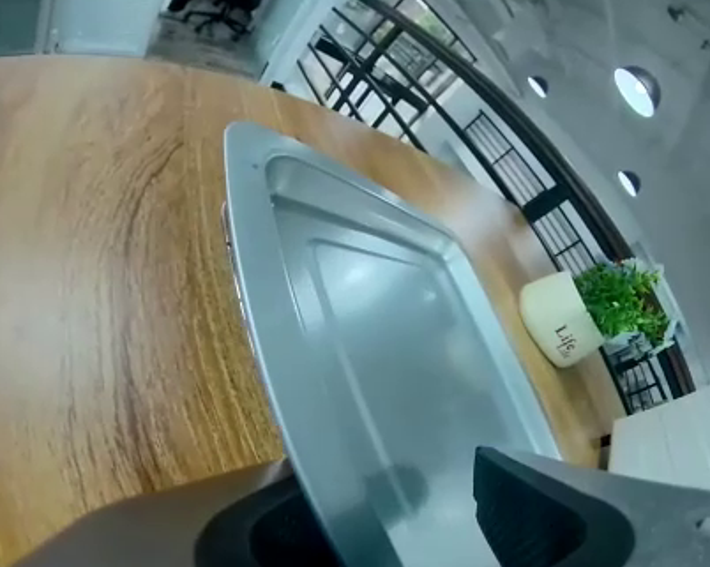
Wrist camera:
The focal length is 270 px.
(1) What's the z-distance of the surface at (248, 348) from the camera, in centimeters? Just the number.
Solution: 11
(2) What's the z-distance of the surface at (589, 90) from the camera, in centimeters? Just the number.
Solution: 289
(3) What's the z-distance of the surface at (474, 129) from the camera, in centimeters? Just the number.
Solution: 537
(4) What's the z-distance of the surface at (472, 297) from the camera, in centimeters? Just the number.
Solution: 19
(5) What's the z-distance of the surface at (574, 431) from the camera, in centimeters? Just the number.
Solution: 23
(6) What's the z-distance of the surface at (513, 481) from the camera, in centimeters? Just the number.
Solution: 5
